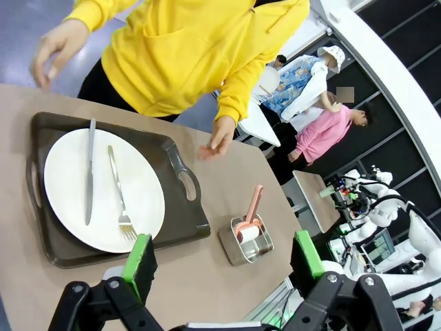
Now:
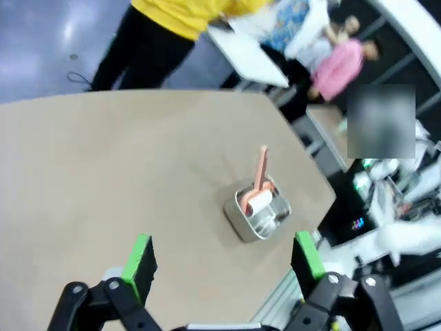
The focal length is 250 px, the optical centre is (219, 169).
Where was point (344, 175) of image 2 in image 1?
[322, 238]
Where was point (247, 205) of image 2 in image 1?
[239, 233]
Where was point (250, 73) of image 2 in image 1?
[248, 128]
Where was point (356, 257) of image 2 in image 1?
hidden
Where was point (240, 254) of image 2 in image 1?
[227, 274]
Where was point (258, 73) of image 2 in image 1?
[255, 129]
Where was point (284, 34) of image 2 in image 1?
[283, 97]
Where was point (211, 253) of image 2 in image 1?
[204, 267]
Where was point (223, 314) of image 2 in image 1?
[209, 321]
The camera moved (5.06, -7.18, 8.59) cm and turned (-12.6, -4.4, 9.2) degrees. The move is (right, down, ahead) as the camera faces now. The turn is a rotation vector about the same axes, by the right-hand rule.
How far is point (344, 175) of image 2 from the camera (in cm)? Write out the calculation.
In image 1: (322, 238)
Lens distortion: too large to triangulate
Estimated depth ≈ 185.5 cm
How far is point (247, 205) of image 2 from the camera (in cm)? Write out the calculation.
In image 1: (239, 233)
Lens distortion: small
Corrected for the turn = (239, 233) rotated by (12.6, 4.4, -9.2) degrees = (263, 172)
Disparity in y = 172 − 205 = -33 px
Pixels from centre = 172 − 169 = 3 px
Depth = (focal length × move down − pixels from centre × move ahead) ÷ disparity = (250 × (-7.18) − 3 × 8.59) ÷ (-33) = (-1795 − 25.77) ÷ (-33) = -1820.77 ÷ (-33) = 55.2 cm
